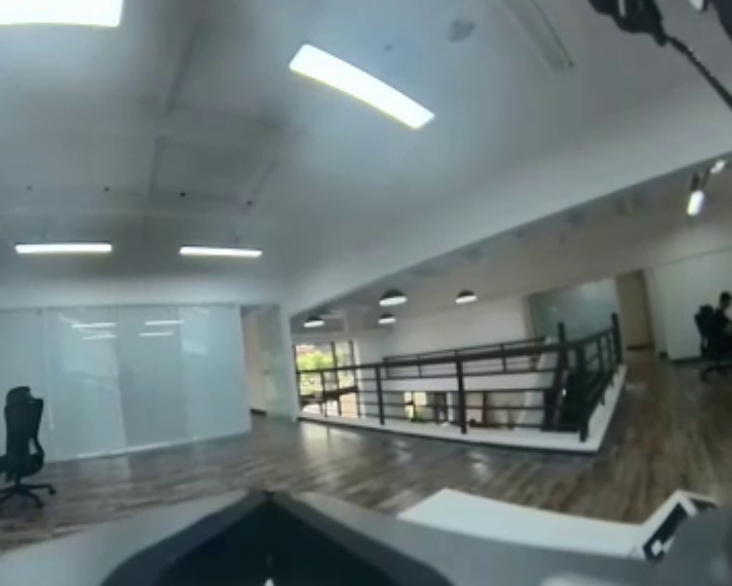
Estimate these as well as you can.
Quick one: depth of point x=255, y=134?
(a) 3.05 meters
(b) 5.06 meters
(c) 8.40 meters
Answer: a
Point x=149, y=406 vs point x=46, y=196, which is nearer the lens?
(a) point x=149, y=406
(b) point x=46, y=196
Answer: b
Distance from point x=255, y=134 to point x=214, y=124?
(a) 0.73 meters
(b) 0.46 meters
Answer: b
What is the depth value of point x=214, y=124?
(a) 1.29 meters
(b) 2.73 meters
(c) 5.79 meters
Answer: b
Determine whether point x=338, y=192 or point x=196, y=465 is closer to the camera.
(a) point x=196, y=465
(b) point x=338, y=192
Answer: a
